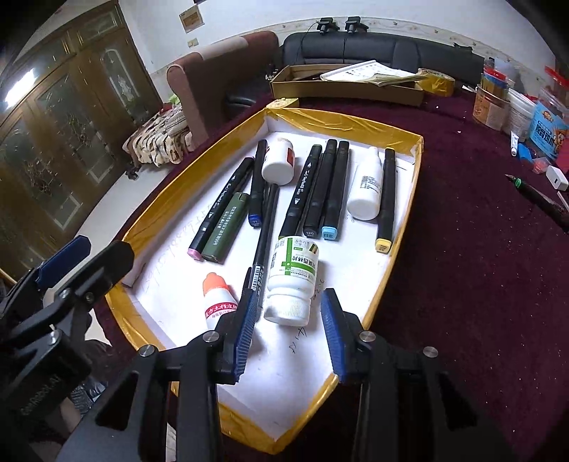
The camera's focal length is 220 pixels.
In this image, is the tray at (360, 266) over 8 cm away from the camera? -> yep
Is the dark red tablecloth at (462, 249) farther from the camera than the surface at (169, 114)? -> nope
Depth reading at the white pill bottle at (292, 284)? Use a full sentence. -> The z-distance from the camera to the white pill bottle at (292, 284) is 13.6 cm.
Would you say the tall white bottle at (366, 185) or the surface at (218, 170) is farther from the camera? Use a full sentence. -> Comparing the surface at (218, 170) and the tall white bottle at (366, 185), the more distant object is the surface at (218, 170).
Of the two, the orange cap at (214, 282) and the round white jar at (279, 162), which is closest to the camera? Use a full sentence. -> Between the round white jar at (279, 162) and the orange cap at (214, 282), the nearer to the camera turns out to be the orange cap.
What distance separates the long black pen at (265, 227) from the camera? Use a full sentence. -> The estimated depth of the long black pen at (265, 227) from the camera is 19.6 cm.
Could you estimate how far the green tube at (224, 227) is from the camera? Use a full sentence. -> The green tube at (224, 227) lies at roughly 19.8 cm from the camera.
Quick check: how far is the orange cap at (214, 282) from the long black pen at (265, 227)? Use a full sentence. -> The direct distance between the orange cap at (214, 282) and the long black pen at (265, 227) works out to 6.7 cm.
